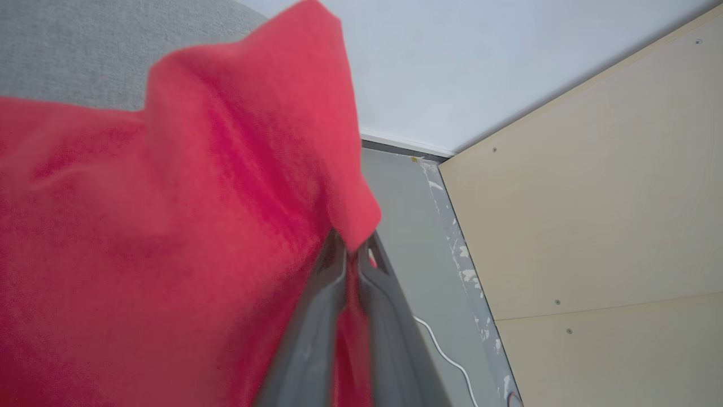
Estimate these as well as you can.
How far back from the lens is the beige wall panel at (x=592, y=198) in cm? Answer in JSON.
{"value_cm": 73.7}
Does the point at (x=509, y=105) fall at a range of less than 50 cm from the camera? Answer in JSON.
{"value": false}
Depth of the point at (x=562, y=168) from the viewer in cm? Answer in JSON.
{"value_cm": 79.1}
